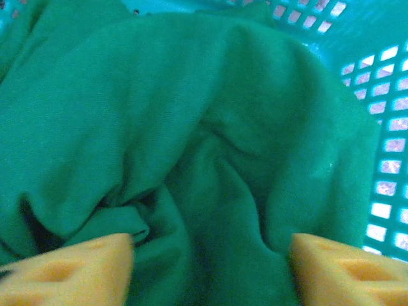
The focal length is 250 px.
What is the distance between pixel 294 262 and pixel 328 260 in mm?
21

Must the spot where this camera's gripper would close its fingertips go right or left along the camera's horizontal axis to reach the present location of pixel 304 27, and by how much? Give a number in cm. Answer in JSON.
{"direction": "right", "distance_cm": 6.5}

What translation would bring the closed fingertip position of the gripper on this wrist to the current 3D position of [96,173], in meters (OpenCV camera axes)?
(-0.043, -0.027, 0.002)

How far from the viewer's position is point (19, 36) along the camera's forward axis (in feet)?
0.467

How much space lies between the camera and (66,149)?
9.0 cm

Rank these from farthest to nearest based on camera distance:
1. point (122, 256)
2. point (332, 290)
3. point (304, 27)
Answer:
point (304, 27), point (122, 256), point (332, 290)

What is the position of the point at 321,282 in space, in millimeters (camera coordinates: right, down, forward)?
(32, 36, 69)

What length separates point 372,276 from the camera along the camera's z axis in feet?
0.227

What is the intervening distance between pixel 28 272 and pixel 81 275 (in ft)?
0.049

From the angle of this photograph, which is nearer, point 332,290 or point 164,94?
point 332,290

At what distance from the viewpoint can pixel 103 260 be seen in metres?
0.071

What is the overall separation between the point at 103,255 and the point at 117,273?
0.012m

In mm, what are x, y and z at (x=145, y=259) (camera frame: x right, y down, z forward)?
(-22, 38, 89)

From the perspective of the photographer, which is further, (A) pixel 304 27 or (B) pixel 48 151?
(A) pixel 304 27

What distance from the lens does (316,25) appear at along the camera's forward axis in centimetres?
16.3

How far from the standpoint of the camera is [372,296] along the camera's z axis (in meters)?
0.056

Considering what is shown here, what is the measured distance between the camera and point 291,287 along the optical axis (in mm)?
80

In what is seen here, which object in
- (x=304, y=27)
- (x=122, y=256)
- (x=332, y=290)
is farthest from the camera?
(x=304, y=27)

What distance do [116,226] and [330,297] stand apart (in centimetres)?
7.4

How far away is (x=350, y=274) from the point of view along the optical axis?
71mm

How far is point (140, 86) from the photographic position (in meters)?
0.104

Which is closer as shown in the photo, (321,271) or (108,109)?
(321,271)

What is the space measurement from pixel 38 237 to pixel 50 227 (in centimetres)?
1.0

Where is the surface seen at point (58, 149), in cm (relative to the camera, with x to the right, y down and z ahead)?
(-5.4, -0.1, 8.9)

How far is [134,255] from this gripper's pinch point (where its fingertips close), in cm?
3.0

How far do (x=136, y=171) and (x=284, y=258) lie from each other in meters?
0.066
